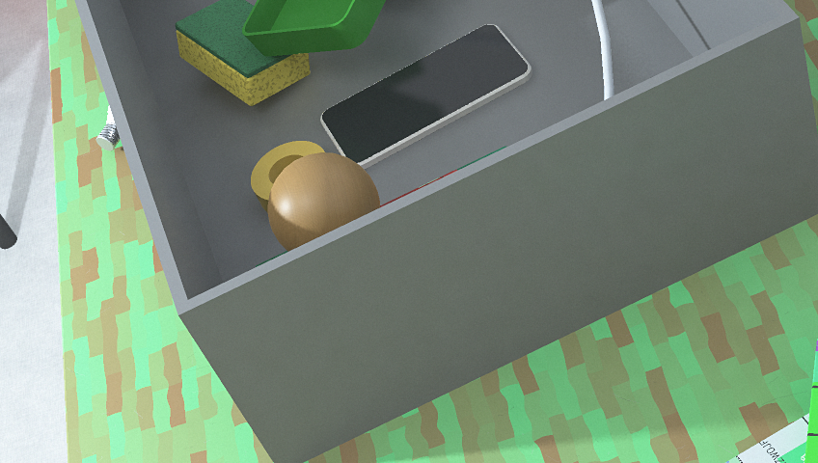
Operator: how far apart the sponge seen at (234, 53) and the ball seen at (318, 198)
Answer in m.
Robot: 0.31 meters.
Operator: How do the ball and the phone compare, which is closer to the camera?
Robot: The ball.
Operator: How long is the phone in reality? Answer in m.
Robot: 0.16 meters.
